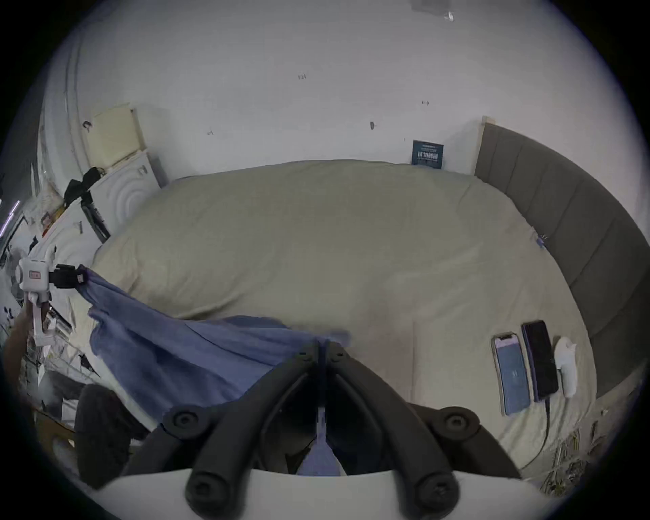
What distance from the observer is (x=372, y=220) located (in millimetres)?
474

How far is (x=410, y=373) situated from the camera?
226 mm

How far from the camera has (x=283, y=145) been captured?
3.068ft

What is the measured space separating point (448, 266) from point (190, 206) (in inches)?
36.02

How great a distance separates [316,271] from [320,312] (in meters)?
0.090

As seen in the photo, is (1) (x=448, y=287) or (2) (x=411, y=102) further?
(2) (x=411, y=102)

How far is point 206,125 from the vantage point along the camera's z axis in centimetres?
86.2

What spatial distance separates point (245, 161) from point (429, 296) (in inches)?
47.17

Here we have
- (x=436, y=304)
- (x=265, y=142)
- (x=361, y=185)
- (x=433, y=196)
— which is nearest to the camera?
(x=436, y=304)

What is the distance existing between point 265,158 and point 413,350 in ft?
3.807

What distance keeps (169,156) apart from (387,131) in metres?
1.545

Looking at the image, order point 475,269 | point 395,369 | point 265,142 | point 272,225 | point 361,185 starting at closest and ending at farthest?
point 395,369
point 475,269
point 272,225
point 361,185
point 265,142

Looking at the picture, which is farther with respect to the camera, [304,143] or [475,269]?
[304,143]

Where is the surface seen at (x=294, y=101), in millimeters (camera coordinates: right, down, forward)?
(-158, -813, 759)

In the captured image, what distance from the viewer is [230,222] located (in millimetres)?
521

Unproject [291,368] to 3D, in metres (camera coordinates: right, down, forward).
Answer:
(-0.015, 0.049, 0.077)

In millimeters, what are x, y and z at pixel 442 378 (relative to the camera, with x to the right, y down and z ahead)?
(171, 172, 211)

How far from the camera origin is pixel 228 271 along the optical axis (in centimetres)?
38.0

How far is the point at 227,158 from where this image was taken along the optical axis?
1.022 metres

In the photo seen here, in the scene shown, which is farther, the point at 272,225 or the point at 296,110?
the point at 296,110

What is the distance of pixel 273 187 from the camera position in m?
0.690

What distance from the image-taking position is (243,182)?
770 mm

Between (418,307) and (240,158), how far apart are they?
1222mm
